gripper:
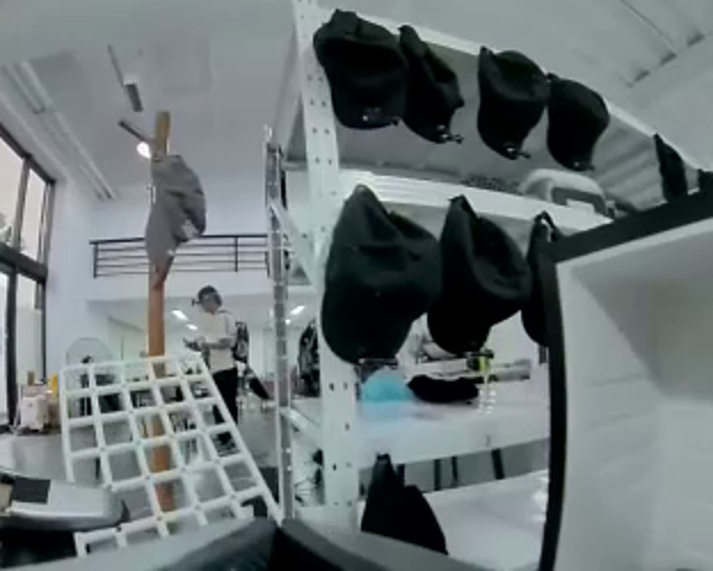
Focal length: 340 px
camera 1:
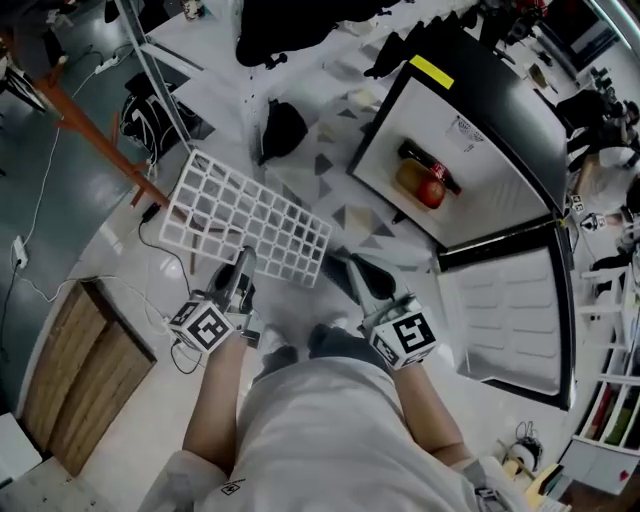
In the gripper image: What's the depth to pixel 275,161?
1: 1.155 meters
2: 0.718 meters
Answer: 1
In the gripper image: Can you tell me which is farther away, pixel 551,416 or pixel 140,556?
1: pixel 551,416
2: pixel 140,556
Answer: 1
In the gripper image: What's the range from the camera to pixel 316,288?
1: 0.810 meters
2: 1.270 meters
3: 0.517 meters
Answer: 3
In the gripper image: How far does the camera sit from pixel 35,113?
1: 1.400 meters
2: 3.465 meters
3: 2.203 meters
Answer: 2
